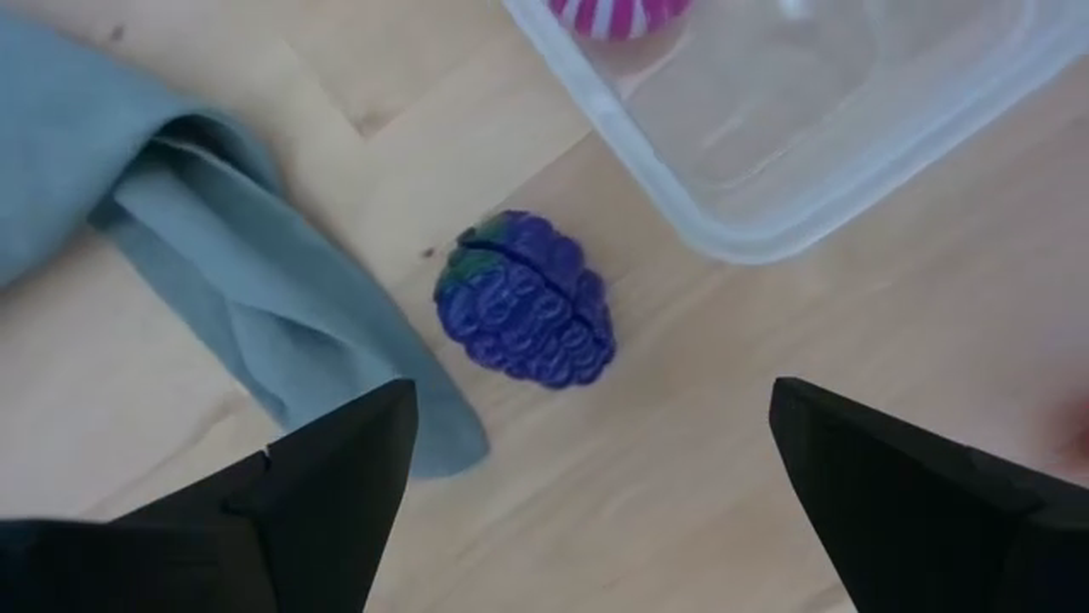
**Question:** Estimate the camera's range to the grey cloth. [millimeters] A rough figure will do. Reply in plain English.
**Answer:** Its depth is about 178 mm.

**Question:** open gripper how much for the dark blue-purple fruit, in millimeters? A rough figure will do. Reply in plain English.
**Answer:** It's about 54 mm across.

